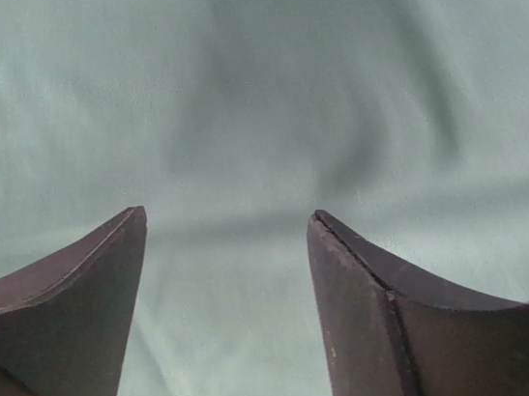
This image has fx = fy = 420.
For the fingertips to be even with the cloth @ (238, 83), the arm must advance 39mm.
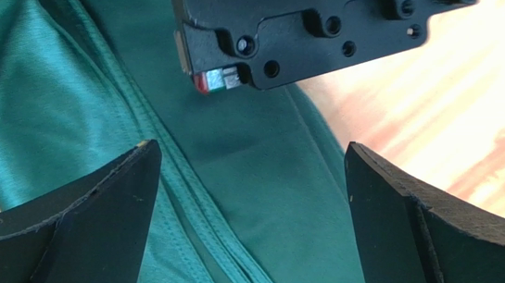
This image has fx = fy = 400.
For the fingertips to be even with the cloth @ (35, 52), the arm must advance 51mm.
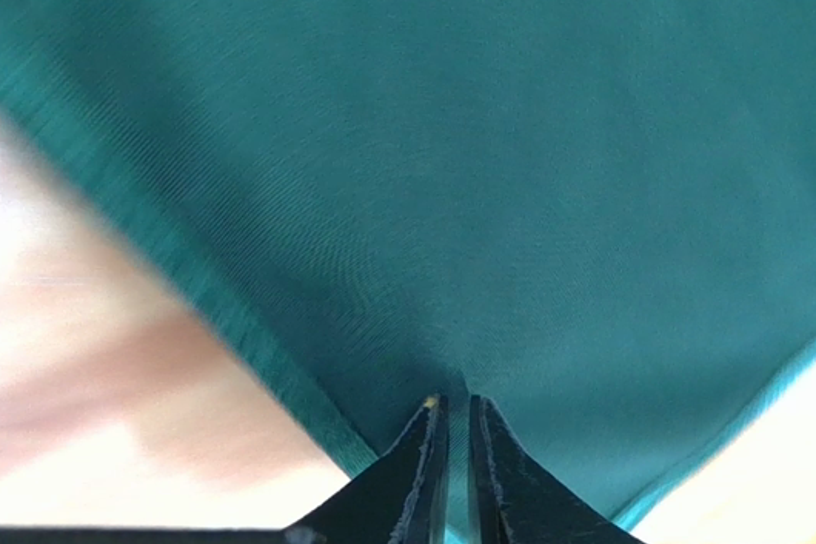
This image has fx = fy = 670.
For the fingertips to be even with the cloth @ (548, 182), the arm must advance 31mm.
